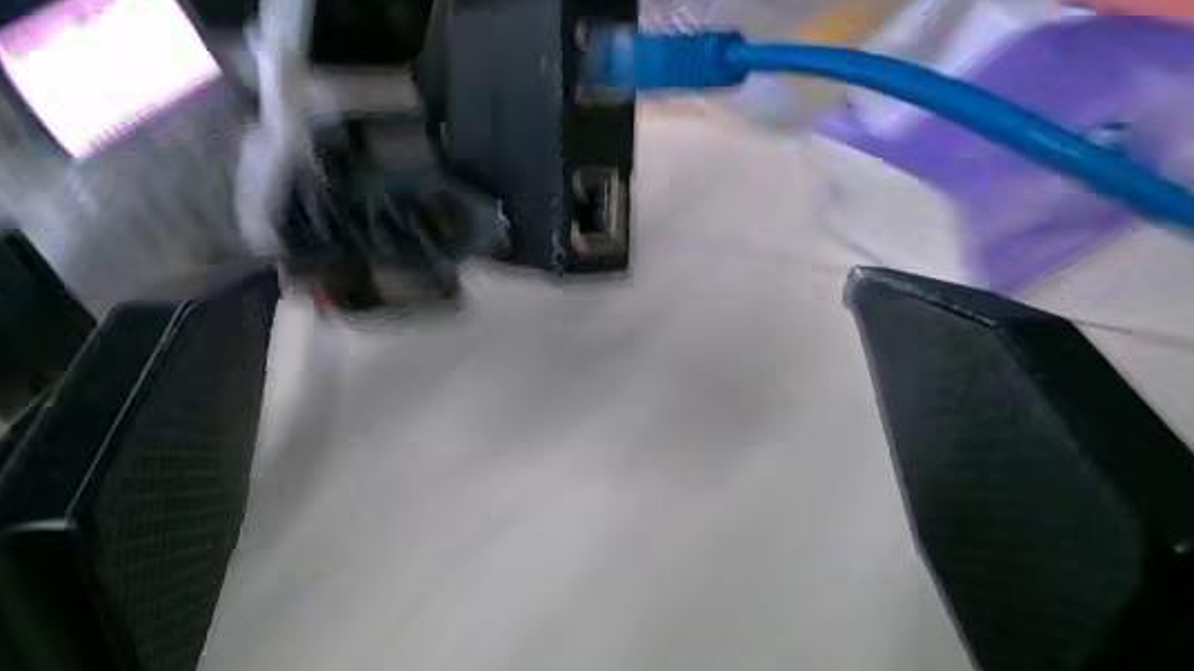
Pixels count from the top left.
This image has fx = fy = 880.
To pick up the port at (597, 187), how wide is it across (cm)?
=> Edge to edge, the port at (597, 187) spans 1.2 cm.
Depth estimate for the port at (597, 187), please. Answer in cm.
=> The camera sees the port at (597, 187) at a depth of 18.7 cm.
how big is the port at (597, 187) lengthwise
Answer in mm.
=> The longest visible dimension of the port at (597, 187) is 19 mm.
